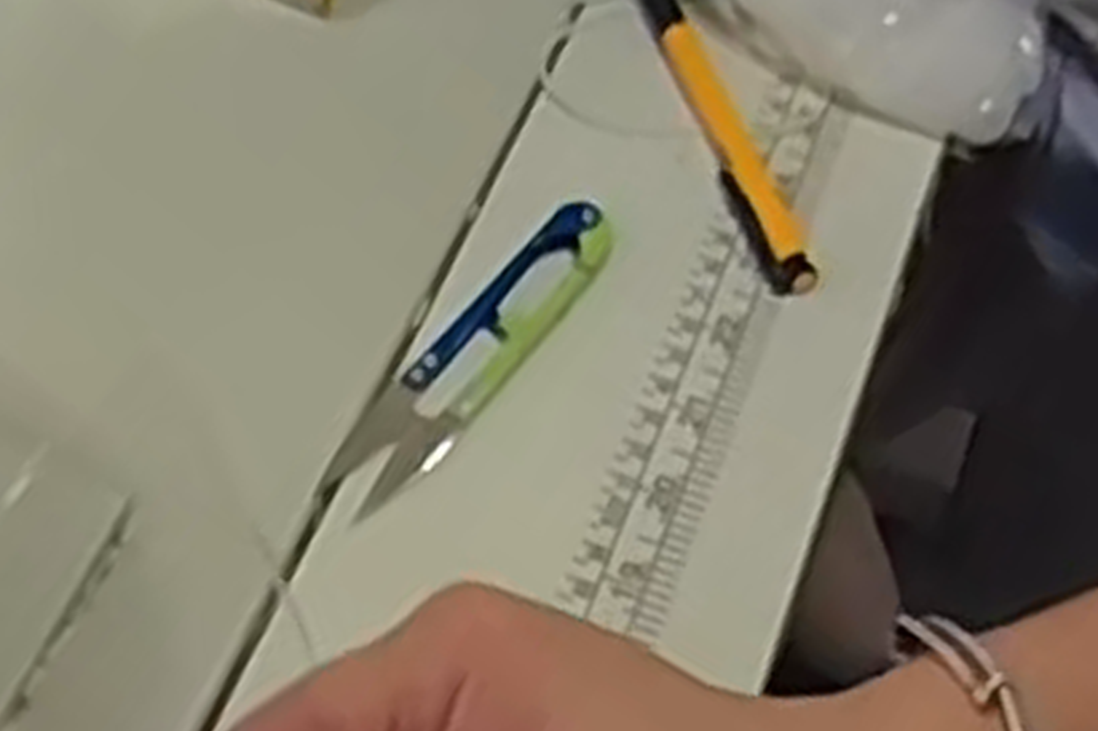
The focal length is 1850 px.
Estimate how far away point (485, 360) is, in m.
0.469
